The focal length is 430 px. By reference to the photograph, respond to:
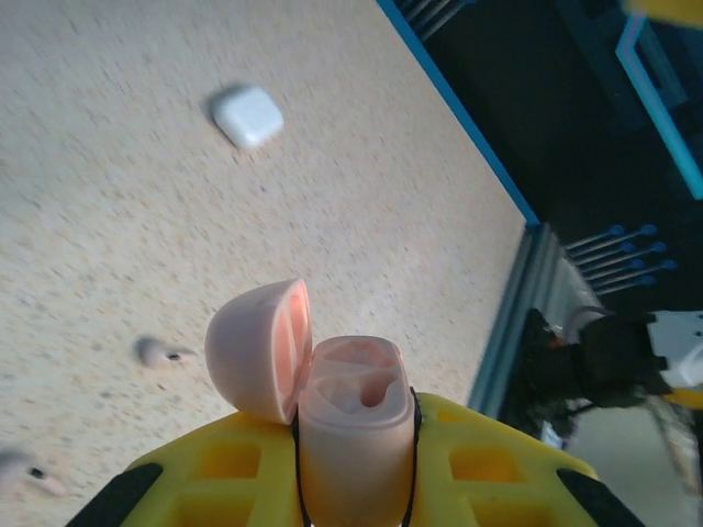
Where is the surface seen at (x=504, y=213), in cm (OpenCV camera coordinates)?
(23.0, -7.4, 64.0)

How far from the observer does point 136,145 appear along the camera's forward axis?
0.960ft

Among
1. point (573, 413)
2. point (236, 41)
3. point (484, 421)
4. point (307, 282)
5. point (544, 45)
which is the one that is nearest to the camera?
point (484, 421)

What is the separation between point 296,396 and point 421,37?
70.2cm

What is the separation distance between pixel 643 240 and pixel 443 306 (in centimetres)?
43.4

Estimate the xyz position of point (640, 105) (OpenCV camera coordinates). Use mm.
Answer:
(397, -215, 579)

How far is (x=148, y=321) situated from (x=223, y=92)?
0.672 feet

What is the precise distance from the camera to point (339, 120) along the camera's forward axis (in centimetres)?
45.0

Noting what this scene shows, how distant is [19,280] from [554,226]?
0.732 m

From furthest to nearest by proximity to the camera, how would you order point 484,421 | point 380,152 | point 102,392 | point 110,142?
point 380,152 → point 110,142 → point 102,392 → point 484,421

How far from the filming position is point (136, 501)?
0.055 m

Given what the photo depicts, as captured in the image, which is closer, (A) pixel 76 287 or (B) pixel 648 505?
(A) pixel 76 287

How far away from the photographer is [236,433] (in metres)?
0.071

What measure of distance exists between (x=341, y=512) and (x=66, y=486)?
0.695 feet

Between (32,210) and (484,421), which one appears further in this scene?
(32,210)

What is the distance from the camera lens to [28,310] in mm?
223

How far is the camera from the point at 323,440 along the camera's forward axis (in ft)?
0.216

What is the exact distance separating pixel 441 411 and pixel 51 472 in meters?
0.222

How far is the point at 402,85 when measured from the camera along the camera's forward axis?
1.849 feet

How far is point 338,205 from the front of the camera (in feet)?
1.333

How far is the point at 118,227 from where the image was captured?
26.6 centimetres

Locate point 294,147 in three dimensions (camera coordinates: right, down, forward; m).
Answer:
(-0.052, -0.106, 0.393)
